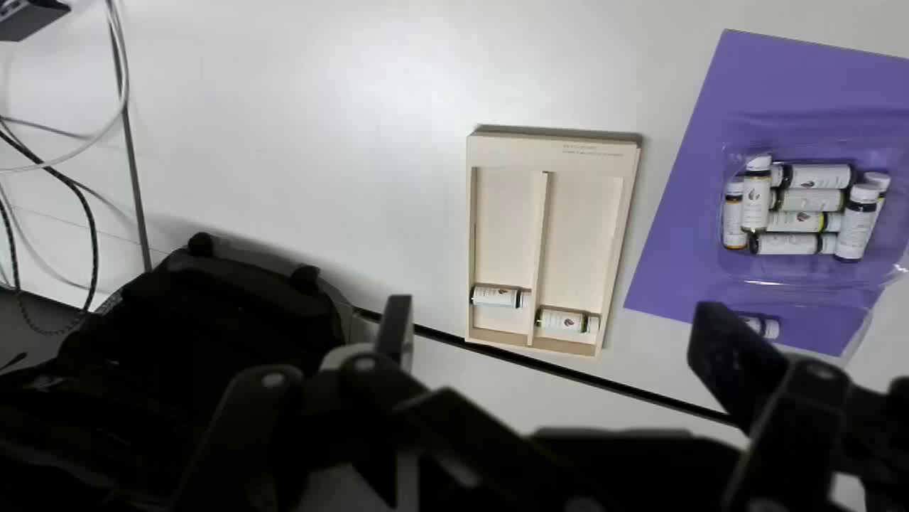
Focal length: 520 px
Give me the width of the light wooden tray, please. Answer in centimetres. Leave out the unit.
18.8
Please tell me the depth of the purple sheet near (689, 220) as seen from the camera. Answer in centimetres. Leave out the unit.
59.4
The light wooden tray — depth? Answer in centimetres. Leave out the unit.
56.5
